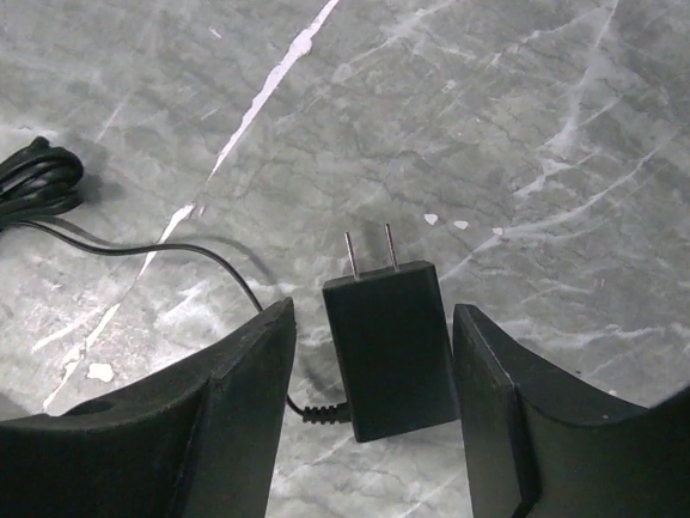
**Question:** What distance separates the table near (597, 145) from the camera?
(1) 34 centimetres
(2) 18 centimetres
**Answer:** 2

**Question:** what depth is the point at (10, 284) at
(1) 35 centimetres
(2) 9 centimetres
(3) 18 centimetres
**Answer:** 3

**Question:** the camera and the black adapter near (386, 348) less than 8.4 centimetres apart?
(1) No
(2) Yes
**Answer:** 1

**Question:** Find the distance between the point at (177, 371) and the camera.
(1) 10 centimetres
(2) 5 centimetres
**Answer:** 1

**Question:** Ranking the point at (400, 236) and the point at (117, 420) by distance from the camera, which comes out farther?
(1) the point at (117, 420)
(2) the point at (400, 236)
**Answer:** 2

